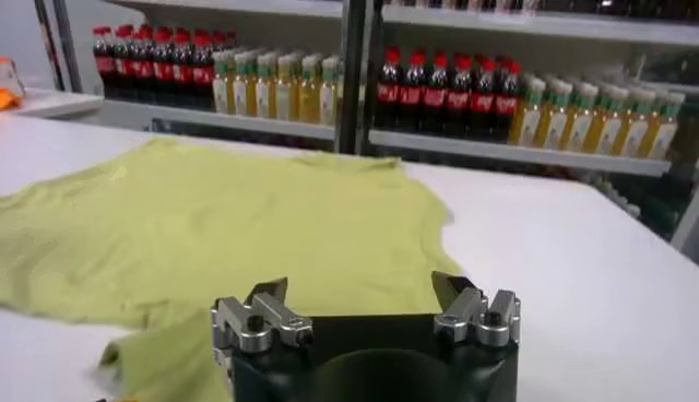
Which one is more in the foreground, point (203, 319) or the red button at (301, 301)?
not in this picture
I want to know how far the T-shirt at (220, 219) is from the camera. Answer in centimeters.
44.0
Range to point (276, 70), in centimeters?
117.1
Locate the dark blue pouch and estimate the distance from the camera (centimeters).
no dark blue pouch visible
